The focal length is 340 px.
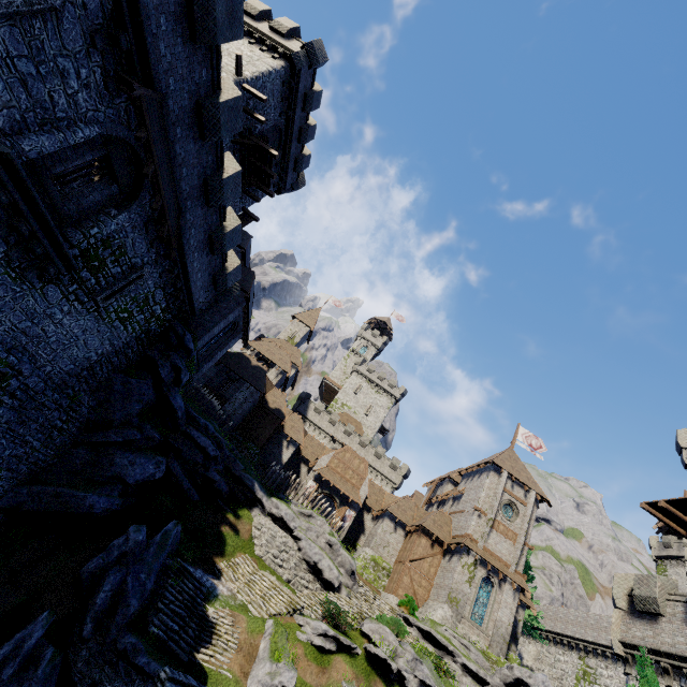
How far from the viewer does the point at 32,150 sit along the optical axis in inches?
351

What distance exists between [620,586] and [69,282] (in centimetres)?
3169

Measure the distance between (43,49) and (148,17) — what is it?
2.78 meters

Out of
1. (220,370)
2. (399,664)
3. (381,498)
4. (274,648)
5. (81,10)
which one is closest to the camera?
(81,10)

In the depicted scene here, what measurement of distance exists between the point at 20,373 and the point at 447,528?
36.7 meters

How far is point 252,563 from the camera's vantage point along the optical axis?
922 inches

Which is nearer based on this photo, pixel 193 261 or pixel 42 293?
pixel 42 293

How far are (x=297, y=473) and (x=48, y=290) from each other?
32.9m

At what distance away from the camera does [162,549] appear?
1684cm

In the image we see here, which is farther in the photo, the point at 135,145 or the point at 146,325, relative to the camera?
the point at 146,325

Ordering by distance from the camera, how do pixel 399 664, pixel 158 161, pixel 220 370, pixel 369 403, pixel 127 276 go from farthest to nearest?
pixel 369 403 → pixel 220 370 → pixel 399 664 → pixel 127 276 → pixel 158 161

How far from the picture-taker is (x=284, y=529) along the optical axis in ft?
87.9

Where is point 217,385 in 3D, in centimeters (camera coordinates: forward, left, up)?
(3331, 1223, -411)

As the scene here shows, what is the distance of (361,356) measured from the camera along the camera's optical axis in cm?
7294

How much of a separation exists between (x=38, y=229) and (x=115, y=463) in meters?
13.1

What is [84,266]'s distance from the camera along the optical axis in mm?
12500

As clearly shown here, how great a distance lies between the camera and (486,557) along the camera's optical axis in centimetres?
3125

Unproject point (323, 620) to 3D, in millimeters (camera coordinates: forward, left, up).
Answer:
(20125, 1163, -16257)

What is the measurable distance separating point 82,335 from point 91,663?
1271 cm

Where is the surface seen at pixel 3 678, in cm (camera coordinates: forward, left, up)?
(1145, 1133, -1118)

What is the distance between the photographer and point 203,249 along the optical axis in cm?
1719

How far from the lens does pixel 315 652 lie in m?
18.4

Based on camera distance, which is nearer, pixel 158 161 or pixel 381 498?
pixel 158 161
